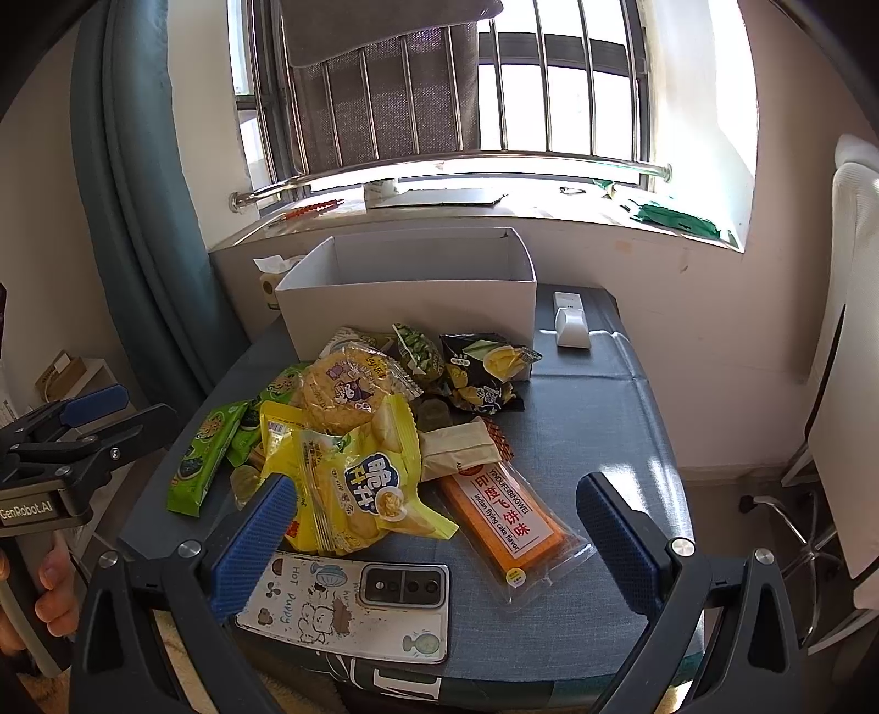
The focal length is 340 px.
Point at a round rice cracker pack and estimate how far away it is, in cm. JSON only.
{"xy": [346, 390], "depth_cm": 28.0}
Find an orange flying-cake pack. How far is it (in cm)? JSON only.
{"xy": [511, 517], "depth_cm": 23.6}
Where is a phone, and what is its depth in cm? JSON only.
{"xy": [346, 604], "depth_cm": 19.5}
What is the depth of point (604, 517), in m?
0.088
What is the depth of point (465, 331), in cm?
34.8
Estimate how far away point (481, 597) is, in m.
0.202
